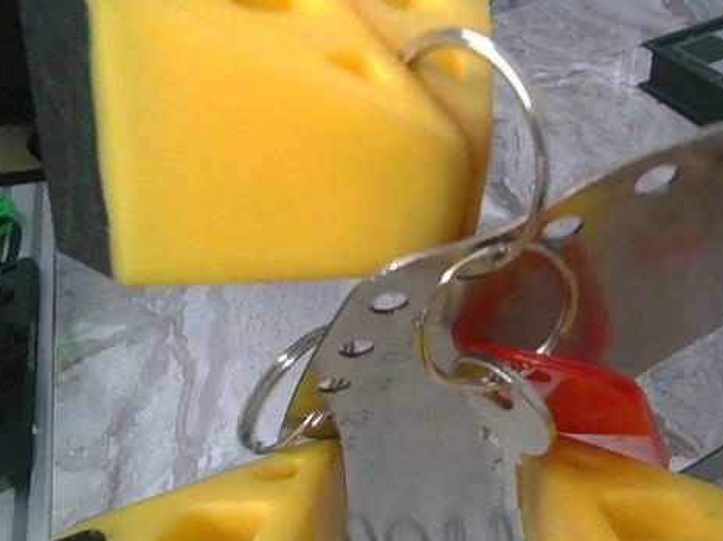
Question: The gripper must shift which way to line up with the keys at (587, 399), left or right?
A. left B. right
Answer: B

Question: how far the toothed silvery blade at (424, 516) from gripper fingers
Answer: 1.3 cm

